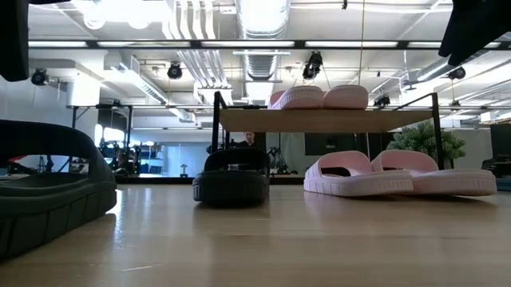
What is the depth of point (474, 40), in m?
0.348
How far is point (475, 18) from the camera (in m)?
0.302
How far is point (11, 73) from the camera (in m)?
0.165
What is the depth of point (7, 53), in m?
0.163
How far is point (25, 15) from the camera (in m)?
0.173
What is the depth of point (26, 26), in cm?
17.4
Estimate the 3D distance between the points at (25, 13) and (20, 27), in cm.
1.4
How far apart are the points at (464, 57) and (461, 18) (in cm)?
6.3
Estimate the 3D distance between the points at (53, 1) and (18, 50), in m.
0.097
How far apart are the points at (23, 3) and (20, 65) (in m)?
0.044
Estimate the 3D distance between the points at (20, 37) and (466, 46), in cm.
47.8
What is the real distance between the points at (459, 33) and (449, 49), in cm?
2.0
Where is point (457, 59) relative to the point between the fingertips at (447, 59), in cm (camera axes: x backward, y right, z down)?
-0.7, 1.9, -0.2
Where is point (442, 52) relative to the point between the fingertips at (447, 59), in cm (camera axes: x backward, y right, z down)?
1.6, -1.8, -0.4
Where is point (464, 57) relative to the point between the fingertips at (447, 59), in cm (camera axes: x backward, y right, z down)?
-0.4, 2.6, -0.3
